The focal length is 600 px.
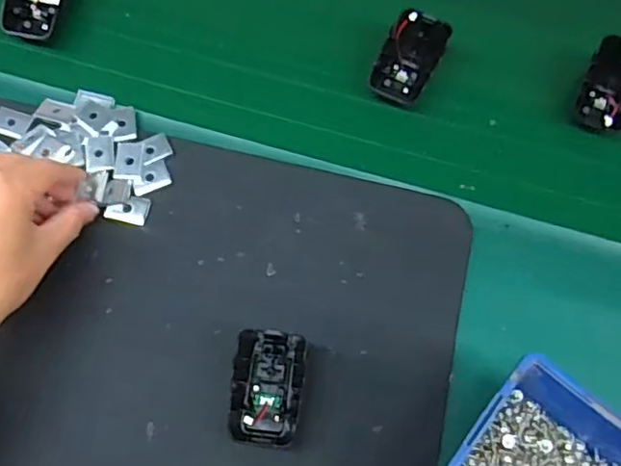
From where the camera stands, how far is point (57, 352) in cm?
39.4

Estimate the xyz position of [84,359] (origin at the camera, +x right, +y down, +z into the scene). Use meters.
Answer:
(-0.149, 0.083, 0.395)

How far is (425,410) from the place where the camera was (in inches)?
15.20

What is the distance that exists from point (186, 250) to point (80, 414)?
4.93 inches

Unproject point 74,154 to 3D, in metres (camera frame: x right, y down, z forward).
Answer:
(-0.168, -0.056, 0.428)

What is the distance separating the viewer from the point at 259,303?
16.08 inches

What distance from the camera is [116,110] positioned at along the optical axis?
448 mm

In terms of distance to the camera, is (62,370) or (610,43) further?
(610,43)

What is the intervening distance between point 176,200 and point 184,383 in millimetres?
128

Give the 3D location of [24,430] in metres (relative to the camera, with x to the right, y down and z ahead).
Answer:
(-0.179, 0.124, 0.375)

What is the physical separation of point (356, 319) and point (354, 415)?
6.3 cm

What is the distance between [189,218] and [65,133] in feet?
0.368

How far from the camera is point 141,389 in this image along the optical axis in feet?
1.278

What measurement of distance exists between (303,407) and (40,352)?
176 millimetres

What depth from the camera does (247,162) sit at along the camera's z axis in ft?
1.440

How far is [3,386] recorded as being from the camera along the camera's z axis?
0.382 m

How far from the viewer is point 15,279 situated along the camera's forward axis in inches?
13.33

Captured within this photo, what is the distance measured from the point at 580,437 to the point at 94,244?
344 millimetres

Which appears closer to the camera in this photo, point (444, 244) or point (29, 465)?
point (29, 465)

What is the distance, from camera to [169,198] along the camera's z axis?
1.411ft

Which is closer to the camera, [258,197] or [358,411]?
[358,411]
